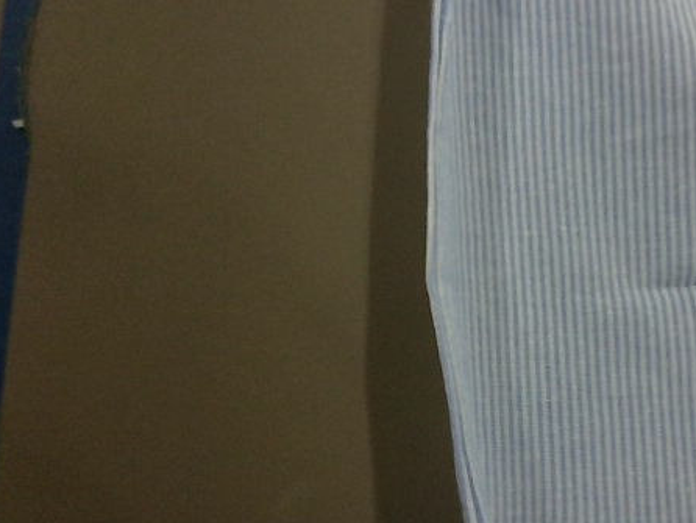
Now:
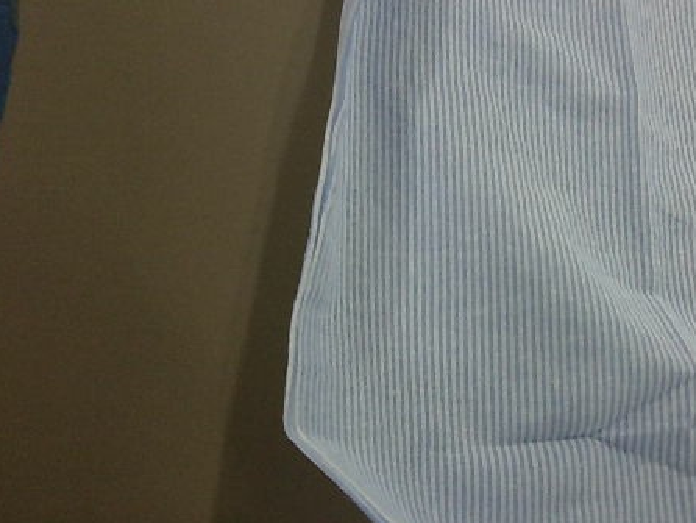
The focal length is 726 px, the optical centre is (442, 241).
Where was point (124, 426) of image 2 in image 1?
[227, 264]
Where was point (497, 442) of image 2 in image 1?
[654, 285]
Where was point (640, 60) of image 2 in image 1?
out of view
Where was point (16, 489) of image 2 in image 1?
[111, 332]
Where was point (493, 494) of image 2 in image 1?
[655, 341]
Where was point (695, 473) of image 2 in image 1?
out of view
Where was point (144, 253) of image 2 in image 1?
[235, 68]
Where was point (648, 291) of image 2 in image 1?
out of view
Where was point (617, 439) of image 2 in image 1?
out of view
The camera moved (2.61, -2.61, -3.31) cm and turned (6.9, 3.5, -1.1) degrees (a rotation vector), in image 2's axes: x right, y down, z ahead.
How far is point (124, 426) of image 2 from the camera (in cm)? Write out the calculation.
Same point in image 1: (227, 264)
Lens distortion: small
Corrected for the turn = (227, 264) rotated by (-6.9, -3.5, 1.1) degrees = (174, 349)
Parallax in y = 349 − 426 = -77 px
Pixels from centre = 349 − 241 = 108 px
Depth = (focal length × move down − pixels from centre × move ahead) / parallax = (726 × (-2.61) − 108 × (-3.31)) / (-77) = (-1894.86 − (-357.48)) / (-77) = -1537.38 / (-77) = 20.0 cm
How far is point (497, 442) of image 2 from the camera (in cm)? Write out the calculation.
Same point in image 1: (654, 285)
Lens distortion: small
Corrected for the turn = (654, 285) rotated by (-6.9, -3.5, 1.1) degrees = (608, 376)
Parallax in x = 608 − 497 = 111 px
Pixels from centre = 608 − 442 = 166 px
Depth = (focal length × move right − pixels from centre × move ahead) / parallax = (726 × 2.61 − 166 × (-3.31)) / 111 = (1894.86 − (-549.46)) / 111 = 2444.32 / 111 = 22.0 cm
